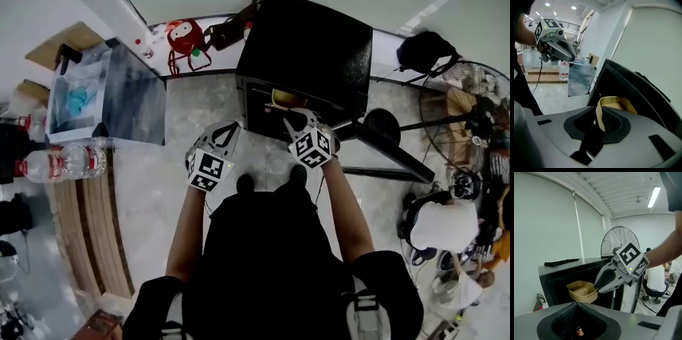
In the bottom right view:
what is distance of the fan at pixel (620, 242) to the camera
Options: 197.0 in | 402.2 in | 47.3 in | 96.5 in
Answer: 47.3 in
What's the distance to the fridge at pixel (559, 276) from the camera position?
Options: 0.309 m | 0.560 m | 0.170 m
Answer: 0.170 m
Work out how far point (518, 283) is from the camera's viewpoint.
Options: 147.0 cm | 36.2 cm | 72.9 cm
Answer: 36.2 cm
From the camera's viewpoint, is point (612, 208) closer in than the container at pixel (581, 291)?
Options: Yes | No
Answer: No
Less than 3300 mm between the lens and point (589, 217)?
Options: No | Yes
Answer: Yes
